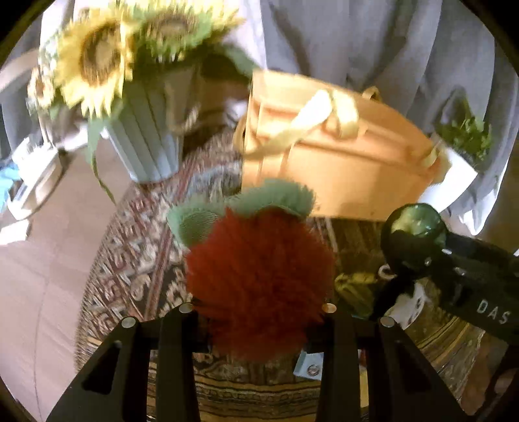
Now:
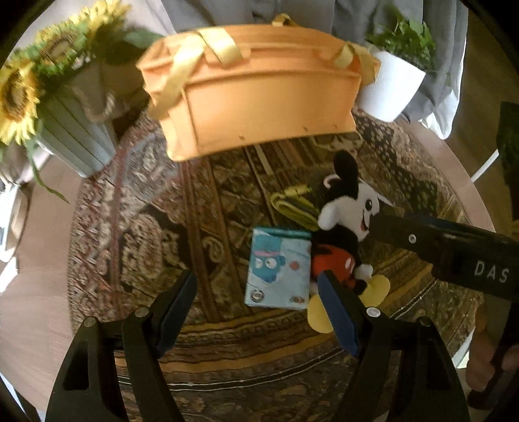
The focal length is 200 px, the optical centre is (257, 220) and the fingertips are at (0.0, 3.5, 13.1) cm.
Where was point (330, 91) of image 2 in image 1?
[405, 184]
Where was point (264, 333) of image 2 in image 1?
[300, 400]
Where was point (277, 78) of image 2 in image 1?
[371, 163]
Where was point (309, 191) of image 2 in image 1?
[374, 282]
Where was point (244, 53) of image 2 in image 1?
[360, 132]
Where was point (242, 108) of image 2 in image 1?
[331, 180]
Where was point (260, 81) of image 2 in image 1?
[357, 162]
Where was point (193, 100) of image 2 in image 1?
[295, 158]
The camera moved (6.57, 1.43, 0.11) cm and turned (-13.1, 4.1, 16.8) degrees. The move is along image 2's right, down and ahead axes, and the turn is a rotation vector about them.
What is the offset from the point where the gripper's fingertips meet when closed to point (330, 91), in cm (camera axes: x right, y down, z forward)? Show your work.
Same point in image 1: (405, 184)
Lens distortion: too large to triangulate
Estimated depth ≈ 20.9 cm
Right of the camera ≈ 9.6 cm
Down from the camera ≈ -17.0 cm
From the fingertips = (right, down, depth) - fingertips = (9.6, -17.0, 20.9) - (0.0, 3.5, 13.1) = (9.6, -20.5, 7.8) cm
Would closing now pinch that exact spot? no
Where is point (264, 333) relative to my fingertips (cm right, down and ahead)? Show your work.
Same point in image 1: (300, 400)
Lens distortion: too large to triangulate
Estimated depth ≈ 15.9 cm
Right of the camera ≈ 0.6 cm
Down from the camera ≈ 10.2 cm
From the fingertips = (right, down, depth) - fingertips = (0.6, 10.2, 15.9) - (0.0, 3.5, 13.1) = (0.6, 6.7, 2.8) cm
Would closing now pinch that exact spot? no
